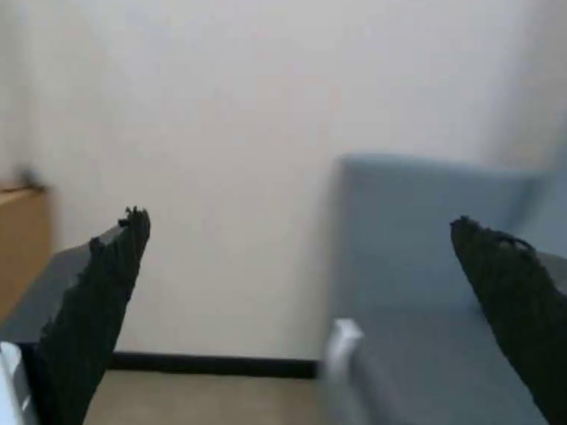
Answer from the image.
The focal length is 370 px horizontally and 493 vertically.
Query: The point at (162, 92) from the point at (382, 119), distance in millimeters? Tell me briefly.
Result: Straight-line distance, the point at (162, 92) to the point at (382, 119): 641mm.
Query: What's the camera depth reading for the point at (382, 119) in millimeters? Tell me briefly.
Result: The point at (382, 119) appears at a camera distance of 1097mm.
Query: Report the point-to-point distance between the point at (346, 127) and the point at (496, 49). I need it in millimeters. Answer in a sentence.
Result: The distance separating the point at (346, 127) and the point at (496, 49) is roughly 473mm.
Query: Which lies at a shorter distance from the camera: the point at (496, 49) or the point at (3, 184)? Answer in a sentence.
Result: The nearer to the camera, of the point at (496, 49) and the point at (3, 184), is the point at (3, 184).
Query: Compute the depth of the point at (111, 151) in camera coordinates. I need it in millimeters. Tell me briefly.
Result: The point at (111, 151) sits 1025mm from the camera.
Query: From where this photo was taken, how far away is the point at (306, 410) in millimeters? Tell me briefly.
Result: The point at (306, 410) lies at roughly 1060mm from the camera.
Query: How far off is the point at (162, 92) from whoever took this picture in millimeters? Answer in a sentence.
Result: From the viewpoint of this photo, the point at (162, 92) is 1021mm away.
